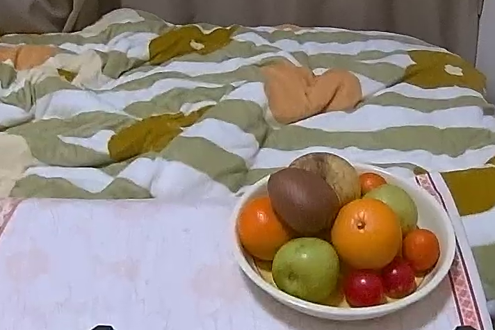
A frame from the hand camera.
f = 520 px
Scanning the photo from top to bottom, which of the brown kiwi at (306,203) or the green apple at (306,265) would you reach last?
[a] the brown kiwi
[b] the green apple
b
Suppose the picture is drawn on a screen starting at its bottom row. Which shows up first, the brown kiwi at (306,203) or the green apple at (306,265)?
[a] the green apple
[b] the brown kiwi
a
